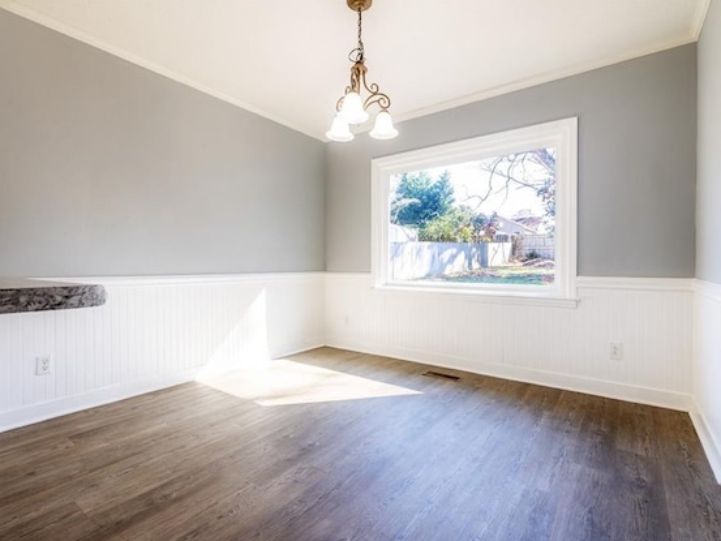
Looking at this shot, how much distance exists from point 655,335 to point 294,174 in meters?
3.62

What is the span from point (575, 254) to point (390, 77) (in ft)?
6.92

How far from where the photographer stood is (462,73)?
2.99 meters

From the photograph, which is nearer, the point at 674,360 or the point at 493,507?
the point at 493,507

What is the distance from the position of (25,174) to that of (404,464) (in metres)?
2.91

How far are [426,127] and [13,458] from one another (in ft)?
12.8

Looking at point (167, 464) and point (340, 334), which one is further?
point (340, 334)

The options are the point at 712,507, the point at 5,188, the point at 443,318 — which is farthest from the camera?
the point at 443,318

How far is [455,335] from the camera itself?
11.5 feet

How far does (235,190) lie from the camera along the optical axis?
3.55 m

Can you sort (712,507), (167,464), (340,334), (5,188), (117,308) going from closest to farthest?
(712,507) < (167,464) < (5,188) < (117,308) < (340,334)

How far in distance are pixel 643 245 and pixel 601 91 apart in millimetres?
1226

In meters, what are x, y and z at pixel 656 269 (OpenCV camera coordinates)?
(2.13, -0.01, 2.58)

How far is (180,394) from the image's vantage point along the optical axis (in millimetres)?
2891

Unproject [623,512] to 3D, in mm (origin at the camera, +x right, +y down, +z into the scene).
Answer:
(1100, 1013, 1497)

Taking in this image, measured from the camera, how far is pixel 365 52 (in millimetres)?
2708

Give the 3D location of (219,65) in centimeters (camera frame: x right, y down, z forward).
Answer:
(-112, -163, 293)

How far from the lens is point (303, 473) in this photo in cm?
181

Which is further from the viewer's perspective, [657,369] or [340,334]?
[340,334]

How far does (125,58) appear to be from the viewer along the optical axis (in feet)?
9.10

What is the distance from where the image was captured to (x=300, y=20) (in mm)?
2357

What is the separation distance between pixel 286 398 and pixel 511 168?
9.12ft

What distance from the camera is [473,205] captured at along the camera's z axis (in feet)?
11.7
